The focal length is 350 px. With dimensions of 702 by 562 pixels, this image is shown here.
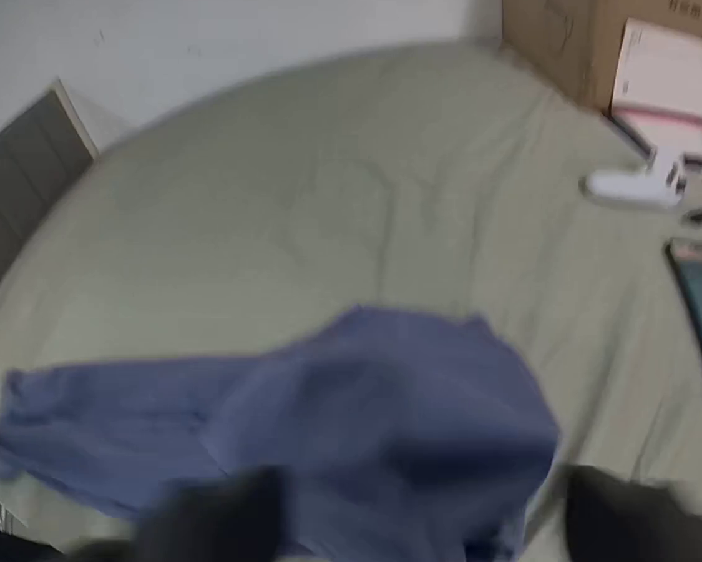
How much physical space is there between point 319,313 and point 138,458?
205 mm

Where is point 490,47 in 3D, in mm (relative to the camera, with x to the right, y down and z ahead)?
(335, -638, 771)

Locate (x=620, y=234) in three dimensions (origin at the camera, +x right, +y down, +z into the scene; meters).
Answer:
(0.253, -0.052, 0.270)

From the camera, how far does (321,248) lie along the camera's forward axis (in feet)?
1.152

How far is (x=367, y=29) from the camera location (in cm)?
87.9

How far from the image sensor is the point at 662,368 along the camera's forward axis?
18.2cm

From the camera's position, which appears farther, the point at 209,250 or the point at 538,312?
the point at 209,250

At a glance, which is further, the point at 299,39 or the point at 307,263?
the point at 299,39

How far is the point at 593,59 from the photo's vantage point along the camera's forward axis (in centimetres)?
38.6

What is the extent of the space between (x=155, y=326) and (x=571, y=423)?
1.285ft

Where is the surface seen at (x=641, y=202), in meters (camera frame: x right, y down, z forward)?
(0.299, -0.094, 0.282)

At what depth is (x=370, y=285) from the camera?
303 millimetres

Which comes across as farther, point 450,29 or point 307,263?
point 450,29

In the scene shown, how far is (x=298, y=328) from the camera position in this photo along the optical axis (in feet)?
0.967

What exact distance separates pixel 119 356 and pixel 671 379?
1.687 ft

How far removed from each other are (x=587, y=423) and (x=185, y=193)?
0.607m

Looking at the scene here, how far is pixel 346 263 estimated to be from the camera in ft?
1.076

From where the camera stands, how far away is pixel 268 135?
605mm

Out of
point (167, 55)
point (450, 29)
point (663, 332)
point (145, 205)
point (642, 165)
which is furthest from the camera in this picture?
point (167, 55)

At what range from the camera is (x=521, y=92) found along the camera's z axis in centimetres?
51.6

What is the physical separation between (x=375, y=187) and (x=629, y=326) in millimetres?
296

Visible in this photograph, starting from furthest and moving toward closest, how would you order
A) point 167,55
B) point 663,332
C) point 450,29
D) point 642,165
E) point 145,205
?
point 167,55 → point 450,29 → point 145,205 → point 642,165 → point 663,332

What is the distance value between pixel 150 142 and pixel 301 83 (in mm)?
494
